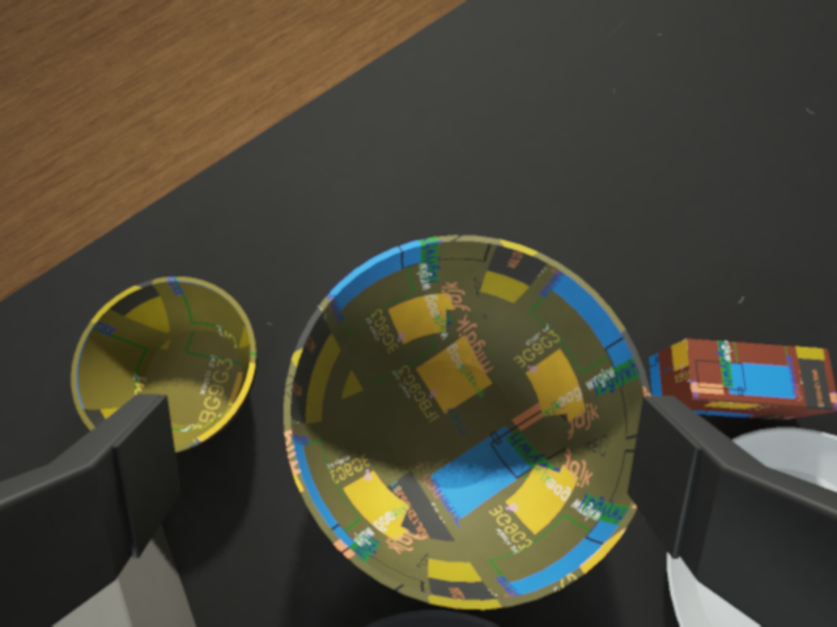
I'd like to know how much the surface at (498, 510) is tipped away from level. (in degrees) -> 47
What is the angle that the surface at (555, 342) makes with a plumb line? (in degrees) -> 27
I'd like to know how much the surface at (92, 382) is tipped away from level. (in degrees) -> 74
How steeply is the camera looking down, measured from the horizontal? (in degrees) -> 71
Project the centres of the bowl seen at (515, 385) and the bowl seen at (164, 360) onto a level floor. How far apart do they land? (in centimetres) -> 13.9
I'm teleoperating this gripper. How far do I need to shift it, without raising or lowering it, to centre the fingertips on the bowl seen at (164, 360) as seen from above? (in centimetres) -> 12.1
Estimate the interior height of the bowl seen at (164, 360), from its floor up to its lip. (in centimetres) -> 3.7
